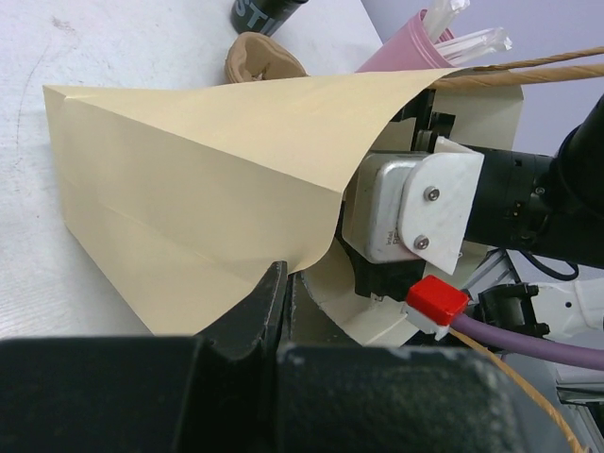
does the paper bag near (189, 179) exceed 40 centimetres in distance from the camera
no
What's the range from the camera to the point at (602, 205)? (in centimeters)
15.5 centimetres
How far does the camera sit from the point at (594, 309)? (in centimeters)
40.9 centimetres
the depth at the point at (565, 408)? (in centimeters)
71.8 centimetres
Relative to the camera, is the point at (427, 238) farther off than the point at (537, 275)?
no
Assess if the point at (401, 432) is at a larger distance from the camera than the point at (471, 243).
no
From the paper bag near (189, 179), how far is the point at (427, 238)? (in centimeters)
10.4 centimetres
